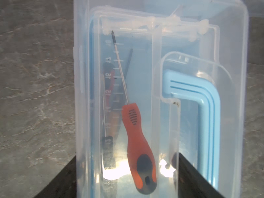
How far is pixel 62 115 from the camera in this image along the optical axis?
20.6 cm

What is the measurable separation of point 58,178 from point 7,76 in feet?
0.804

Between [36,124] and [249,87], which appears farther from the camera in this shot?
[249,87]

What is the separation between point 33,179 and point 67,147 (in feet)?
0.299

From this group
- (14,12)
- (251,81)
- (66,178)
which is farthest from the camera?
(251,81)

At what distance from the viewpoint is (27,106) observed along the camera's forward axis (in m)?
0.199

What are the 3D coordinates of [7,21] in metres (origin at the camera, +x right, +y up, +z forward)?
(-0.232, 0.134, 0.188)

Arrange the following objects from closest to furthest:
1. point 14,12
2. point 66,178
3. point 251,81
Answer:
point 66,178 < point 14,12 < point 251,81

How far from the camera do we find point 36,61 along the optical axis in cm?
19.7

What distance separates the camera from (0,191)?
0.202 m

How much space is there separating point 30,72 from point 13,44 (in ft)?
0.186

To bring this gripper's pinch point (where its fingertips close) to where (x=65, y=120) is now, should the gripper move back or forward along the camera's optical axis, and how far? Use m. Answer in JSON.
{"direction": "forward", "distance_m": 0.111}

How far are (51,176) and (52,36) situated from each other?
254 millimetres

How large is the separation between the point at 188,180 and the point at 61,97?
0.221 m

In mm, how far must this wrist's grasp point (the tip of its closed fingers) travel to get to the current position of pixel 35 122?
210

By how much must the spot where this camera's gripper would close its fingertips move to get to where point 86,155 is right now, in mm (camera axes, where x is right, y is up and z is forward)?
(-79, -49, 107)

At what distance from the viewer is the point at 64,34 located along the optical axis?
0.199 metres

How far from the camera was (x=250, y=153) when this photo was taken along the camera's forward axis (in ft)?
0.807

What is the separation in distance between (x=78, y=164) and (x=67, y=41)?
0.674ft

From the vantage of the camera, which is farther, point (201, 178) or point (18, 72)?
point (18, 72)

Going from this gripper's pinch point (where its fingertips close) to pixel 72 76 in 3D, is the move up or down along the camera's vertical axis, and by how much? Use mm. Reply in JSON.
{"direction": "up", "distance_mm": 89}

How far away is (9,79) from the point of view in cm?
19.4

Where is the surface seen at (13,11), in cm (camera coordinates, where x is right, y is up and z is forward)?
(-22.0, 15.2, 18.8)

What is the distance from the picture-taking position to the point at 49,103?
0.665 feet

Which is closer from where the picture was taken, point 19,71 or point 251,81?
point 19,71

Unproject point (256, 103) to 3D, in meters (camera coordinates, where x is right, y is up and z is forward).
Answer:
(0.251, -0.009, 0.242)

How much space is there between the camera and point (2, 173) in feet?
0.660
